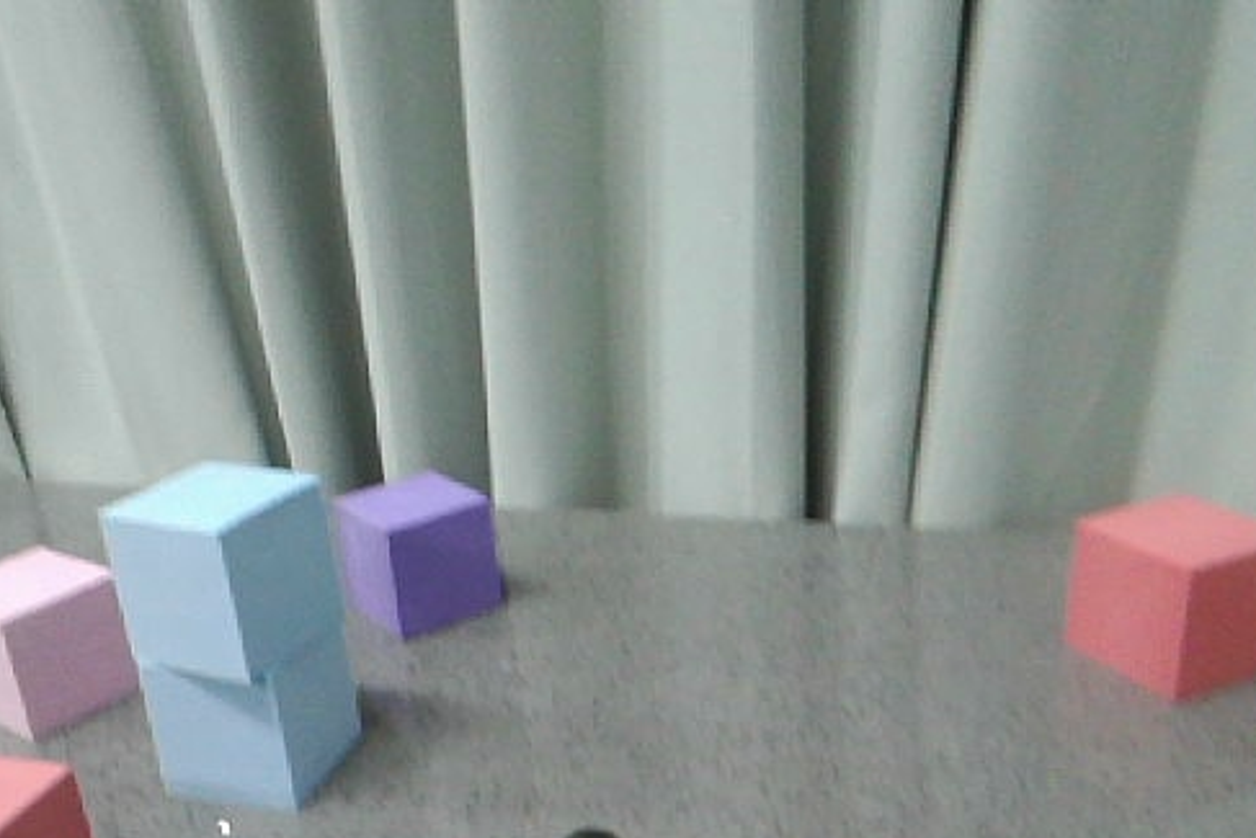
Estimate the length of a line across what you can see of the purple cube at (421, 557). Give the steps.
True size: about 7.9 cm
Opposite edges: (401, 481), (440, 626)
Apparent size = sqrt((440 - 401)^2 + (626 - 481)^2) = 150 px
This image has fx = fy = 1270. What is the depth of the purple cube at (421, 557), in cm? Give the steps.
Distance from the camera = focal length * true size / apparent size = 1270 * 7.9 / 150 = 66.9 cm
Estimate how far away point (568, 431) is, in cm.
78.3
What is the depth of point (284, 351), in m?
0.812
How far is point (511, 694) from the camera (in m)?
0.577
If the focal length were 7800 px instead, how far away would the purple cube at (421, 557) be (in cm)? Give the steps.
Distance from the camera = focal length * true size / apparent size = 7800 * 7.9 / 150 = 410.8 cm
